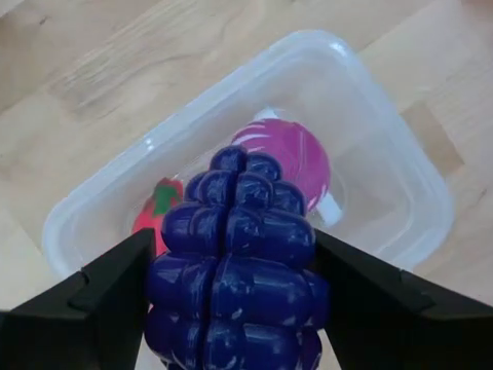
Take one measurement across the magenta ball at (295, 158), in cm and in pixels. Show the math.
True size ≈ 4.8 cm
Edge pixels: (254, 122), (328, 187)
Size in the image = √((328 − 254)² + (187 − 122)²) = 98 px
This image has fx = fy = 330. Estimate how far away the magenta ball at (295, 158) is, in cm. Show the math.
Depth = focal length × true size / size in the image = 330 × 4.8 / 98 = 16.2 cm
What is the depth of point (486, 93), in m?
0.202
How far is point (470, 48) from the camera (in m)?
0.201
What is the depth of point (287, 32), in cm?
20.0
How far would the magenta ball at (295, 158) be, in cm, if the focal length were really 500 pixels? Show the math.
Depth = focal length × true size / size in the image = 500 × 4.8 / 98 = 24.5 cm
